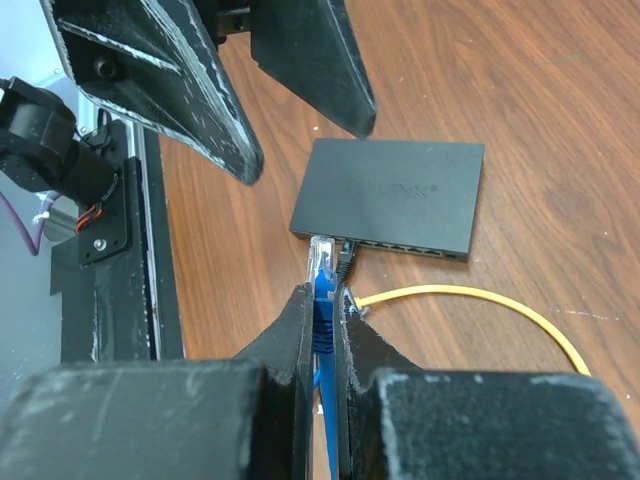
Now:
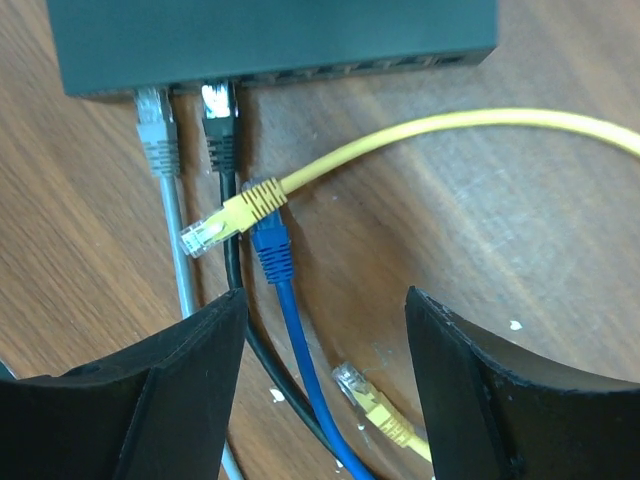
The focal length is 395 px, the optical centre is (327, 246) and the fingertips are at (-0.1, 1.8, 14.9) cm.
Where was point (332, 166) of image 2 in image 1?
[392, 296]
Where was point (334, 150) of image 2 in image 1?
[394, 289]
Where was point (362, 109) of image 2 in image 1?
[411, 272]
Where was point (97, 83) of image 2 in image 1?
[301, 228]
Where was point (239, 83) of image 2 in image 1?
[359, 243]
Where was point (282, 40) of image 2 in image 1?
[381, 230]
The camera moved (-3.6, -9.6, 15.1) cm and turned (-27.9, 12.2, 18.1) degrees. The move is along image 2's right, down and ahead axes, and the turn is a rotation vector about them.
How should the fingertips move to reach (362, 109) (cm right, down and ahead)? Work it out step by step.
Match in image 1: (411, 272)
Lens distortion: small
Corrected for the turn = (411, 272) rotated by (27.9, -12.2, -18.1) degrees = (301, 56)
Disparity in x = 301 - 362 = -61 px
Pixels from centre = 301 - 327 = -26 px
Depth = (focal length * move right - pixels from centre * move ahead) / disparity = (395 * (-3.6) - (-26) * 15.1) / (-61) = (-1422 - (-392.6)) / (-61) = -1029.4 / (-61) = 16.9 cm
Right of the camera = (x - centre x) * depth / focal length = (362 - 327) * 16.9 / 395 = 1.5 cm
Down from the camera = (y - centre y) * depth / focal length = (109 - 246) * 16.9 / 395 = -5.9 cm
Offset = (right, down, depth) - fingertips = (1.5, -5.9, 16.9) - (-0.1, 1.8, 14.9) = (1.6, -7.7, 2.0) cm
Between the fingers? no
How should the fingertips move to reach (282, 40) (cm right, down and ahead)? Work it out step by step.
Match in image 1: (381, 230)
Lens distortion: small, but the parallax is too slight for a reliable depth
Estimated depth: about 13.4 cm
Right of the camera = (x - centre x) * depth / focal length = (282 - 327) * 13.4 / 395 = -1.5 cm
Down from the camera = (y - centre y) * depth / focal length = (40 - 246) * 13.4 / 395 = -7.0 cm
Offset = (right, down, depth) - fingertips = (-1.5, -7.0, 13.4) - (-0.1, 1.8, 14.9) = (-1.4, -8.8, -1.5) cm
Between the fingers? no
